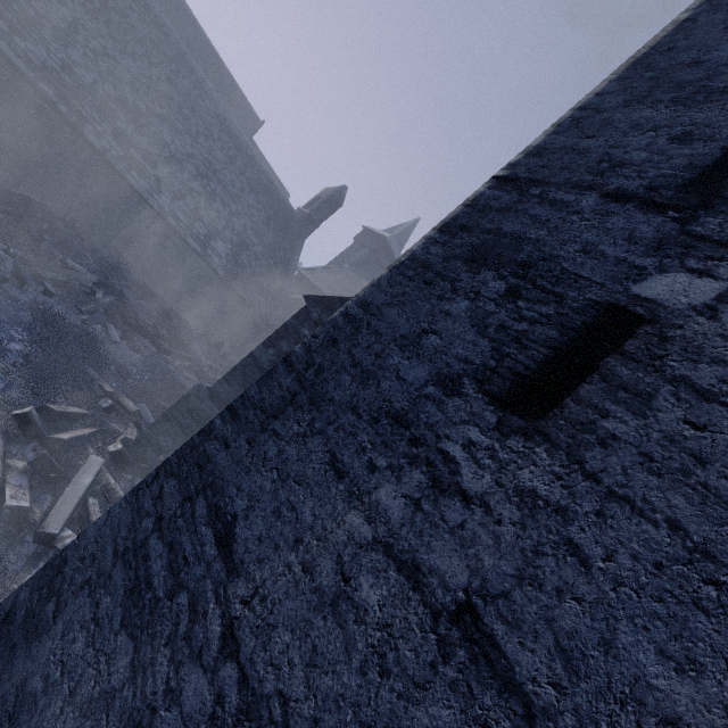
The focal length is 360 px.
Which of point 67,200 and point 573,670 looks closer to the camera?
point 573,670

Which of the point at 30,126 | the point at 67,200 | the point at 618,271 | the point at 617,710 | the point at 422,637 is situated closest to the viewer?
the point at 617,710

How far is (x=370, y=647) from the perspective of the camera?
62.4 inches

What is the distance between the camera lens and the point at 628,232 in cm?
222

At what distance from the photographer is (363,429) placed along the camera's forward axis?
227 centimetres

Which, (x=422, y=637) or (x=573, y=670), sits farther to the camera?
(x=422, y=637)

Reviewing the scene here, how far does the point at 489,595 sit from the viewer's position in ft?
4.92

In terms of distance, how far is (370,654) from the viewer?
1.57 meters

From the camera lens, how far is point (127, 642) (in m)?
2.16

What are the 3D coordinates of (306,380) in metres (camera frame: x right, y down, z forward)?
(-0.44, 0.13, 2.77)

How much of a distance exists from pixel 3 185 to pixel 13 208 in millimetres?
2133

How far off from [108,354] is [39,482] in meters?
4.94

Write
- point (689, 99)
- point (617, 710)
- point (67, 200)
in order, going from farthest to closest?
point (67, 200), point (689, 99), point (617, 710)

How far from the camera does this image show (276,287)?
2205 cm

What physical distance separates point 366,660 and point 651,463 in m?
1.46

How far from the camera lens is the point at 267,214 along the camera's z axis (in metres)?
22.6

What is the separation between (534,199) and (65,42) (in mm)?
19570

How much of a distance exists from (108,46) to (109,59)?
0.62 metres

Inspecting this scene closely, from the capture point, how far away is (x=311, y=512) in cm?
210

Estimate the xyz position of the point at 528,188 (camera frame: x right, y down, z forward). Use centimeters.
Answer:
(131, -140, 290)

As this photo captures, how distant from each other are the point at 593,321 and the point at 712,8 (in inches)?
141

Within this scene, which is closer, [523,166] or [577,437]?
[577,437]

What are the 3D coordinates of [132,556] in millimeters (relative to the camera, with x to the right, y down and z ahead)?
(-1613, 1344, 2537)
